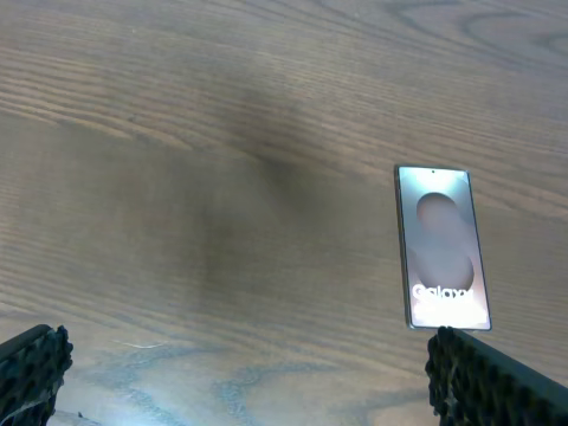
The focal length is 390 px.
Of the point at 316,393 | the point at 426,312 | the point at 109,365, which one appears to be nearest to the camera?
the point at 109,365

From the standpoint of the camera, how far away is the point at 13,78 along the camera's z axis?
0.381 meters

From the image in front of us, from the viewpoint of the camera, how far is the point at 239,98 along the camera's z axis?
41.8 centimetres

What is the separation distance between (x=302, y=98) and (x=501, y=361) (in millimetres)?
387

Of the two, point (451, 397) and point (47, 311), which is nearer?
point (451, 397)

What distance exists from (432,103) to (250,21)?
23.4 centimetres

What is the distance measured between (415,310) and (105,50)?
1.390 feet

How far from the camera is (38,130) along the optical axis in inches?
14.43

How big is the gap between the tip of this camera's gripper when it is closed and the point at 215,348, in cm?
25.2

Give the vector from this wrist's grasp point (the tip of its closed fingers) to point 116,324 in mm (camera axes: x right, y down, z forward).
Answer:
(-135, 63, 225)

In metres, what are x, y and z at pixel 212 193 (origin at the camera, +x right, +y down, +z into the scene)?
(-0.071, -0.019, 0.375)

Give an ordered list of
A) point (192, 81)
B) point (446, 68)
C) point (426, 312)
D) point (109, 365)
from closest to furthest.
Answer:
1. point (109, 365)
2. point (426, 312)
3. point (192, 81)
4. point (446, 68)

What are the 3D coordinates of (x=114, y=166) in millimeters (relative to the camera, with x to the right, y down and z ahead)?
(-169, -46, 367)

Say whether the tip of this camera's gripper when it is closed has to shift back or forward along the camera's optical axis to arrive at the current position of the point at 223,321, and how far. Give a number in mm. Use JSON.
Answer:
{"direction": "forward", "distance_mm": 241}

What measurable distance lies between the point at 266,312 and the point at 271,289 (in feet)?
0.071

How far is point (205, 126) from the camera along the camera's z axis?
0.400 meters

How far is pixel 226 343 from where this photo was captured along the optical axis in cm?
33.0

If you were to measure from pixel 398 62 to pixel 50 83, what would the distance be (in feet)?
1.298

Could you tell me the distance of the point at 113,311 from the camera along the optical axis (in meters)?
0.322

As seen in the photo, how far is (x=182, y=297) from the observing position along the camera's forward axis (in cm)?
33.7

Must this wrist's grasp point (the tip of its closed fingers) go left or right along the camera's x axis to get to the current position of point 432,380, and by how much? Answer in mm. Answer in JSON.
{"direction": "right", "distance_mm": 47}

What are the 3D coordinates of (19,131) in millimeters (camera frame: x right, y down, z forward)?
(-267, -82, 363)

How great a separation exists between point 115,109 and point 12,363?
1.201ft

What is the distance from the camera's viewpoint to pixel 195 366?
1.049ft

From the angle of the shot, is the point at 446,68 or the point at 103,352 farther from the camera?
the point at 446,68

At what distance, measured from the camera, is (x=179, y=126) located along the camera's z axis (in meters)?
0.395
